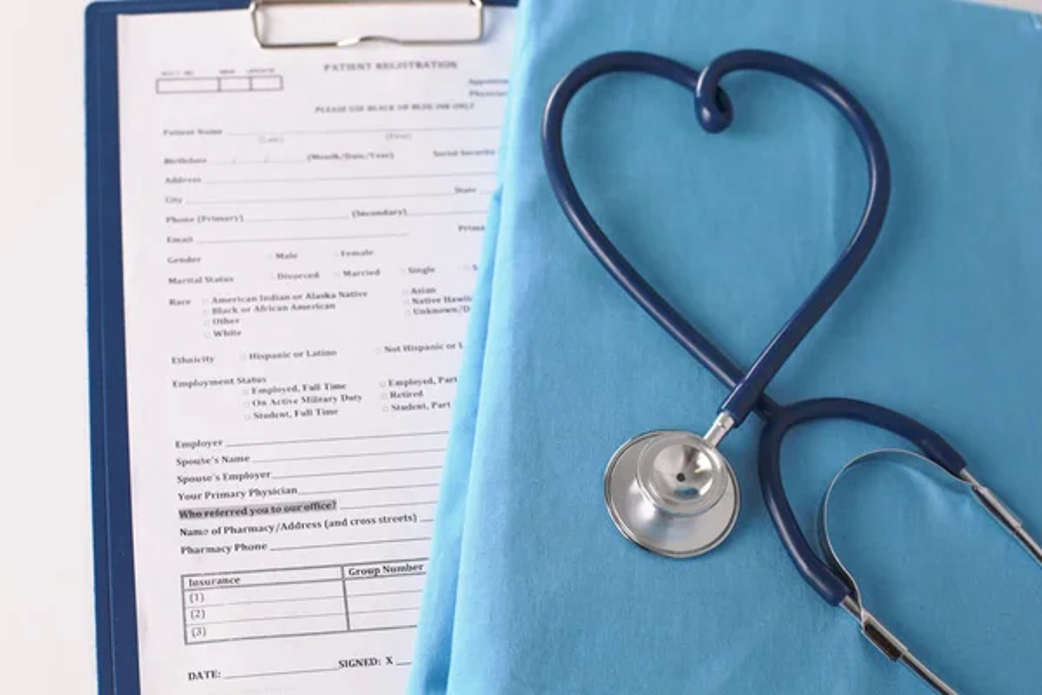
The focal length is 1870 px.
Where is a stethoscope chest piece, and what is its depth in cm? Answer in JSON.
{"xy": [672, 494], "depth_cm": 61.5}
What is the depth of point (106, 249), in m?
0.716
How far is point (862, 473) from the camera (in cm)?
64.5
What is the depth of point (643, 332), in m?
0.652
